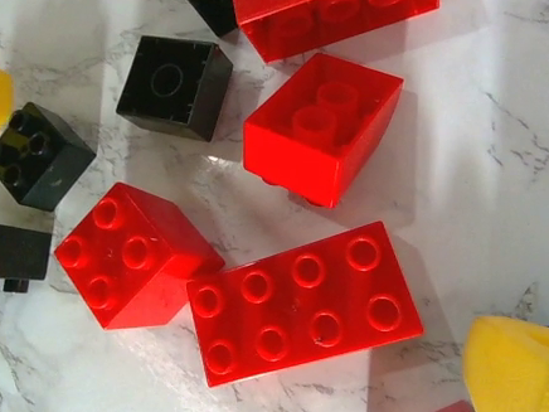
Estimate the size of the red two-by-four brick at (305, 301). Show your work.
Real span ≈ 6.2 cm
Edge pixels: (195, 329), (403, 277)
Span in the image = sqrt((403 - 195)^2 + (329 - 277)^2) = 214 px
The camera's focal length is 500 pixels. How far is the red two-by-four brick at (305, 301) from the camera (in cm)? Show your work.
Depth = focal length * real span / span in the image = 500 * 6.2 / 214 = 14.5 cm
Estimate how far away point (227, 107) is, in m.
0.190
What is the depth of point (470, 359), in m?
0.092
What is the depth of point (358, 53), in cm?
17.6
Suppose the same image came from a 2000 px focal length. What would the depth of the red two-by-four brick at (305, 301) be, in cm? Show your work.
Depth = focal length * real span / span in the image = 2000 * 6.2 / 214 = 57.9 cm
